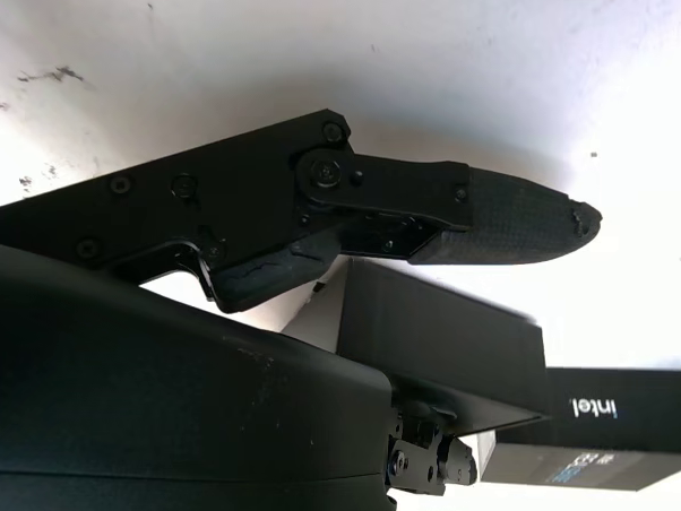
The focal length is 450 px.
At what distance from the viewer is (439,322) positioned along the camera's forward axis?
157 mm

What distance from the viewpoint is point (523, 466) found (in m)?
0.24

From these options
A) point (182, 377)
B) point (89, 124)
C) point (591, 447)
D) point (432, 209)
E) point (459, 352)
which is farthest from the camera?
point (591, 447)

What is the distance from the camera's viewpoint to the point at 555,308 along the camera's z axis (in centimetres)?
18.1

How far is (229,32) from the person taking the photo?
99 millimetres

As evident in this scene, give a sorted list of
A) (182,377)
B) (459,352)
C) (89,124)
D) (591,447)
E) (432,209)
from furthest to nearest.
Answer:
(591,447), (459,352), (89,124), (432,209), (182,377)

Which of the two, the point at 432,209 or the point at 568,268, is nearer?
the point at 432,209

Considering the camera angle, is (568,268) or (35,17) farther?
(568,268)

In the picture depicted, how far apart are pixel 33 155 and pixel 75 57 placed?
0.04 m

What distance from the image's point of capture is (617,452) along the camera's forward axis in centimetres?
20.9

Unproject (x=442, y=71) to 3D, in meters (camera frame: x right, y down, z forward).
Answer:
(0.024, -0.043, 0.102)

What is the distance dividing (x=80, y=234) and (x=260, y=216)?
0.093 feet

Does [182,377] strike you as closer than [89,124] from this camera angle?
Yes

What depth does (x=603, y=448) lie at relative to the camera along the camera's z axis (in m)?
0.21

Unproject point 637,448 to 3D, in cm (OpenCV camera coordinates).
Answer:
(14.4, 9.3, 20.7)

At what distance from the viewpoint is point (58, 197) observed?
0.07 m

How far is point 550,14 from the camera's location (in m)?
0.09

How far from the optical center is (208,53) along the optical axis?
0.339 feet

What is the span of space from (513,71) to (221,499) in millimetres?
103

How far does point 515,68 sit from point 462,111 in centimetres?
1.5

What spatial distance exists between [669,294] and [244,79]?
0.574ft

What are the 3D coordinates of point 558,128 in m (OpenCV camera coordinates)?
(0.056, -0.033, 0.112)
